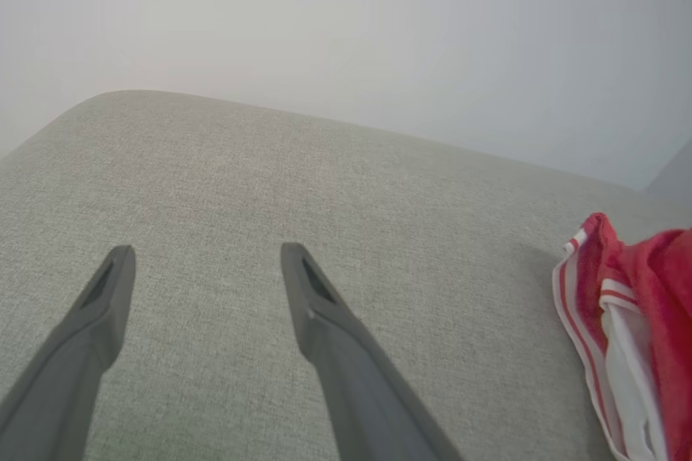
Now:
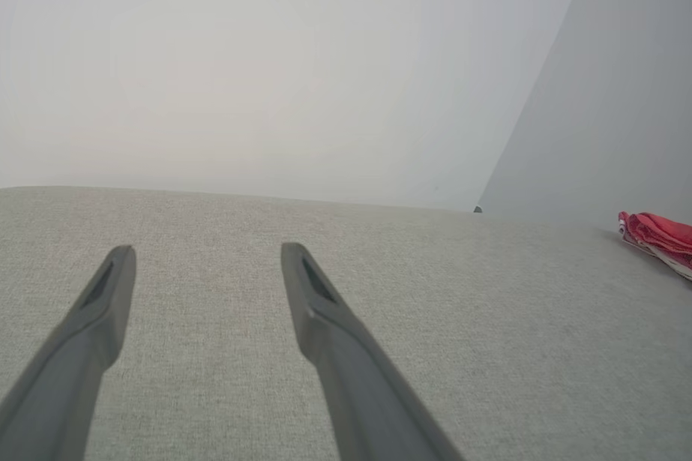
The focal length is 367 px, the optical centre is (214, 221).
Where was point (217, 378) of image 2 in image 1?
[377, 306]
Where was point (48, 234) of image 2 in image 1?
[189, 136]
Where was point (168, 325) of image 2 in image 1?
[322, 244]
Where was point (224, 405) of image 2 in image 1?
[386, 334]
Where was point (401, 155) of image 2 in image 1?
[572, 114]
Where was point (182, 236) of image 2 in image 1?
[328, 159]
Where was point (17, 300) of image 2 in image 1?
[168, 194]
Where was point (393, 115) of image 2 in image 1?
[577, 63]
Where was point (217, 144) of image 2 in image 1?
[353, 71]
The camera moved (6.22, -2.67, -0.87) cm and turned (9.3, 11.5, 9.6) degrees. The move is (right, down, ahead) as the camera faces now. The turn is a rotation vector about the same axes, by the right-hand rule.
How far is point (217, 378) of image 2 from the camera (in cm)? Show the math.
In image 1: (377, 306)
Lens distortion: small
With the camera's turn undone = (377, 306) rotated by (-9.3, -11.5, -9.6) degrees = (316, 341)
Parallax in x = 316 − 217 = 99 px
Pixels from centre = 316 − 214 = 102 px
Depth = (focal length × move right − pixels from centre × move ahead) / parallax = (367 × 6.22 − 102 × (-0.87)) / 99 = (2282.74 − (-88.74)) / 99 = 2371.48 / 99 = 24.0 cm
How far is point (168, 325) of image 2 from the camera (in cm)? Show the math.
In image 1: (322, 244)
Lens distortion: small
With the camera's turn undone = (322, 244) rotated by (-9.3, -11.5, -9.6) degrees = (254, 291)
Parallax in x = 254 − 168 = 86 px
Pixels from centre = 254 − 214 = 40 px
Depth = (focal length × move right − pixels from centre × move ahead) / parallax = (367 × 6.22 − 40 × (-0.87)) / 86 = (2282.74 − (-34.8)) / 86 = 2317.54 / 86 = 26.9 cm
